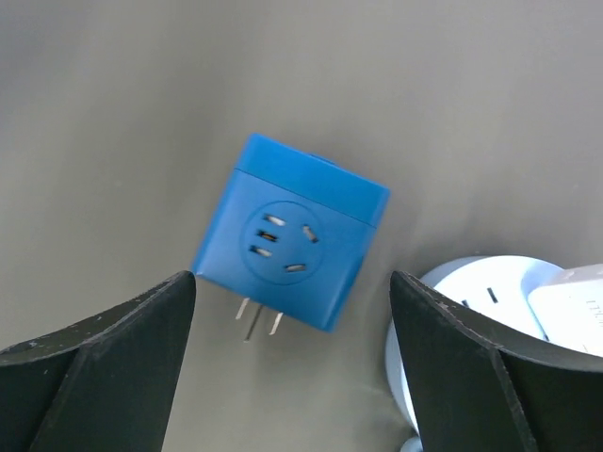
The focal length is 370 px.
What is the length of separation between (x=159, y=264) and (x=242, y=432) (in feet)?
0.323

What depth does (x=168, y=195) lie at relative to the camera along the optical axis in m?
0.199

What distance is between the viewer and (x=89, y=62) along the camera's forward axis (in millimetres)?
205

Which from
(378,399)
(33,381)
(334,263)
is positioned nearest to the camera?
(33,381)

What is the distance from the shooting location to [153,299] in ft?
0.352

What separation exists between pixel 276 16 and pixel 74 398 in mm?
203

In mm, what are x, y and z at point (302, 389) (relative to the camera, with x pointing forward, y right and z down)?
(191, 1, 83)

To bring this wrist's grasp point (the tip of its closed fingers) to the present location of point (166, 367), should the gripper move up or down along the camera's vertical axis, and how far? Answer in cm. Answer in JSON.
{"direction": "down", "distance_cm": 2.3}

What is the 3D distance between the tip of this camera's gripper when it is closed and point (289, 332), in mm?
55

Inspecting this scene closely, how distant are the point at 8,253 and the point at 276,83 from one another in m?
0.175

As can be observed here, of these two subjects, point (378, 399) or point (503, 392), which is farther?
point (378, 399)

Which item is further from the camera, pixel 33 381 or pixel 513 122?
pixel 513 122

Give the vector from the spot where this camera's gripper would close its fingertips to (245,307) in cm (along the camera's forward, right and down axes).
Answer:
(4.5, -2.6, 2.1)

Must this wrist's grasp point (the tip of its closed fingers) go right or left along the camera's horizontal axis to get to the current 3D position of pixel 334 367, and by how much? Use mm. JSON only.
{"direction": "right", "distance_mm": 21}

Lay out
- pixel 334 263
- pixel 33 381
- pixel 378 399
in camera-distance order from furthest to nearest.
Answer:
pixel 378 399
pixel 334 263
pixel 33 381

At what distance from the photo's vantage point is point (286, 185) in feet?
0.445

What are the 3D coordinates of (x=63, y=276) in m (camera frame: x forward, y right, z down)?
(0.199, -0.129, 0.026)

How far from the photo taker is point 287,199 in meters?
0.135

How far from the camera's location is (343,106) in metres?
0.198

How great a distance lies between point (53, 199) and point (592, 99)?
29.6cm

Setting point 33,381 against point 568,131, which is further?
point 568,131

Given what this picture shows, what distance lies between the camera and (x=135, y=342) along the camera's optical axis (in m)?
0.093

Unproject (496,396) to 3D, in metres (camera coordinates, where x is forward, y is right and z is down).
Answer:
(0.071, 0.038, 0.033)

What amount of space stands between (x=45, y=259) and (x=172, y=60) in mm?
130

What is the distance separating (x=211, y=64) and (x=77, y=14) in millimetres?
83

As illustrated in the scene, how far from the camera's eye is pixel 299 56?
20.1cm

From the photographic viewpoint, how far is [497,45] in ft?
0.645
